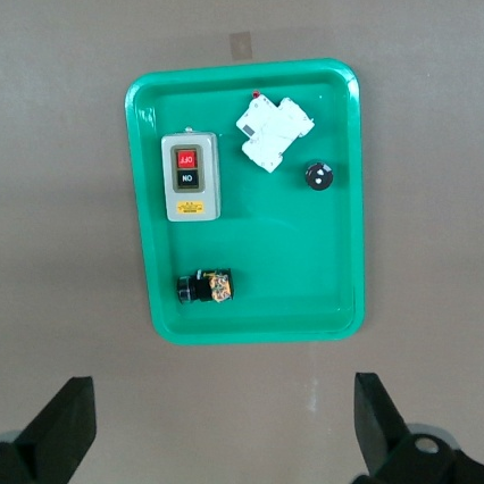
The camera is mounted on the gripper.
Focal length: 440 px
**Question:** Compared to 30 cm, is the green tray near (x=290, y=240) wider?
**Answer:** no

